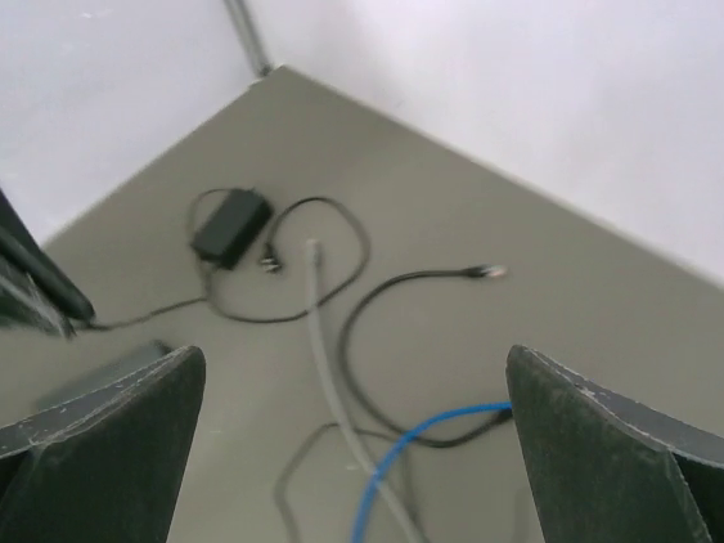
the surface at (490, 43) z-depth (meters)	0.542
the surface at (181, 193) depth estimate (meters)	0.769
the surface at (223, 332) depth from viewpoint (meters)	0.611
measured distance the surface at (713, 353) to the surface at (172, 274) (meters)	0.635
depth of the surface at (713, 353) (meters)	0.485
